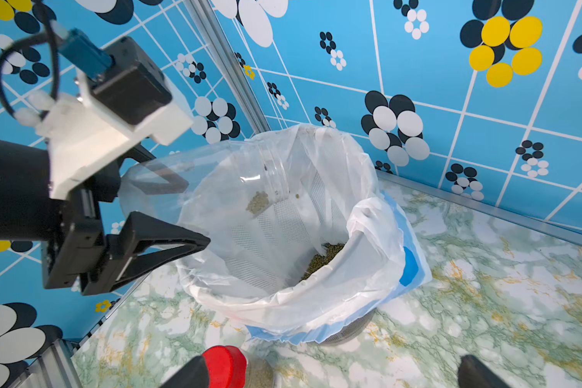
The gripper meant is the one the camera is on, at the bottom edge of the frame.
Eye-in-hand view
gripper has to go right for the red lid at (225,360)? Nope
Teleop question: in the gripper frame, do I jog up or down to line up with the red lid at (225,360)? Down
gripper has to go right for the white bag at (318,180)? Nope
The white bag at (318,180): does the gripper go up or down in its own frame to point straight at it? Down
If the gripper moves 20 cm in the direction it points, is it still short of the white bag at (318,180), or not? Yep
